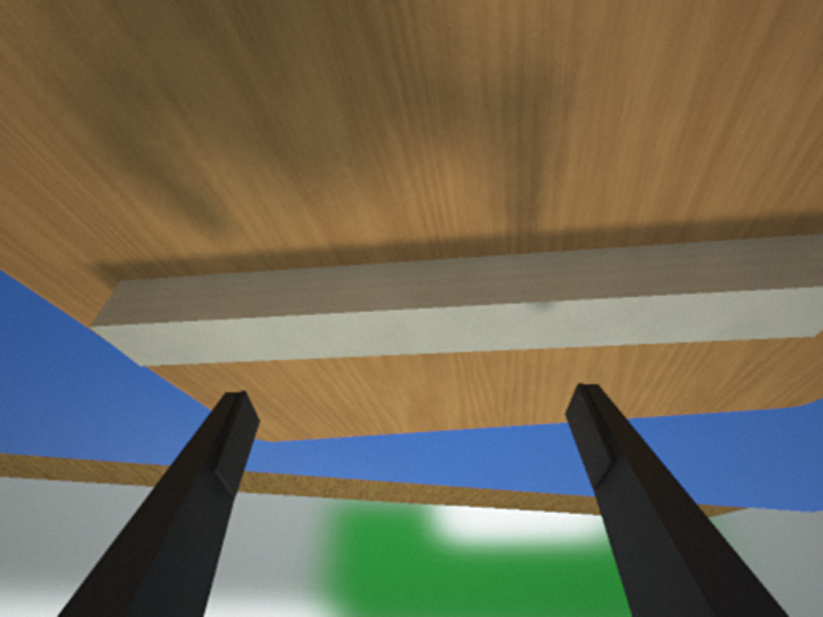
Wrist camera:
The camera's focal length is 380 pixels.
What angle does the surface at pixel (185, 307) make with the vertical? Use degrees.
0
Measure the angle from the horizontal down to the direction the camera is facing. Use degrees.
39
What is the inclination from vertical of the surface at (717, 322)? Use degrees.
90
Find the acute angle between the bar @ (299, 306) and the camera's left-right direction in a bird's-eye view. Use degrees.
6
